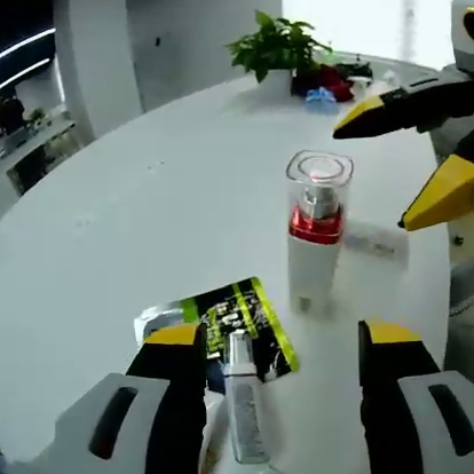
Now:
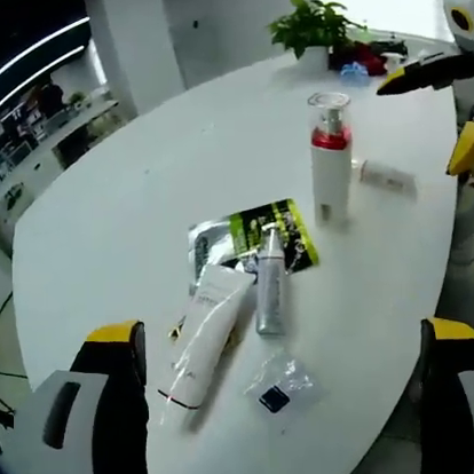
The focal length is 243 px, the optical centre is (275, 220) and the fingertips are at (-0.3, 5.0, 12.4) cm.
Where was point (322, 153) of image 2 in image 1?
[304, 245]
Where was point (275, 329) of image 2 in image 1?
[256, 459]
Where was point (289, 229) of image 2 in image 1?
[257, 322]
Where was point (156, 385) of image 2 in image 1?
out of view
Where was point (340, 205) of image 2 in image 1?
[322, 295]
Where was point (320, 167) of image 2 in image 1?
[299, 260]
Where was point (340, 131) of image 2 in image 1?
[330, 216]
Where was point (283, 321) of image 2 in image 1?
[265, 444]
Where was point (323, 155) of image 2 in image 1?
[305, 247]
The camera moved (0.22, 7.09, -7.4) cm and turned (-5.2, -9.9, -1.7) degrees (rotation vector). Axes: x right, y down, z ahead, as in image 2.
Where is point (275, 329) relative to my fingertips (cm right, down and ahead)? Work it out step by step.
Same point in image 1: (256, 459)
Lens distortion: too large to triangulate
Depth by eye ≈ 20.8 cm
Right of the camera ≈ 0.0 cm
Down from the camera ≈ 10.0 cm
From the fingertips = (right, down, depth) - fingertips = (0.0, 10.0, 20.8) - (-0.3, 5.0, 12.4) = (0.3, 5.0, 8.4) cm
Between the fingers? no
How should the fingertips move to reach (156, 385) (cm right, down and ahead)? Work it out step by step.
Same point in image 1: out of view, so can't triangulate
Depth by eye ≈ 19.5 cm
Right of the camera ≈ -12.9 cm
Down from the camera ≈ 17.9 cm
From the fingertips = (right, down, depth) - fingertips = (-12.9, 17.9, 19.5) - (-0.3, 5.0, 12.4) = (-12.6, 12.9, 7.1) cm
Between the fingers? no
